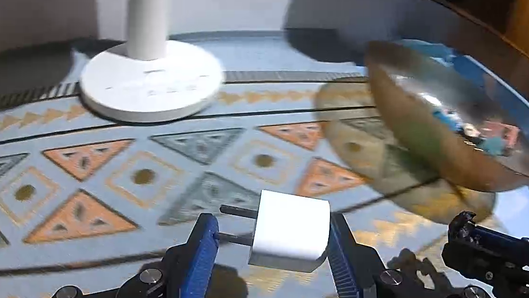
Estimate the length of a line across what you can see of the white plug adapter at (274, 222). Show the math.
Physical size ≈ 3.0 cm
Endpoints: (269, 268), (278, 192)
Size in the image = √((278 − 269)² + (268 − 192)²) = 77 px
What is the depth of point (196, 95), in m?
0.27
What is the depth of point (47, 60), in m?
0.28
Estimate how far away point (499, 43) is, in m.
0.70
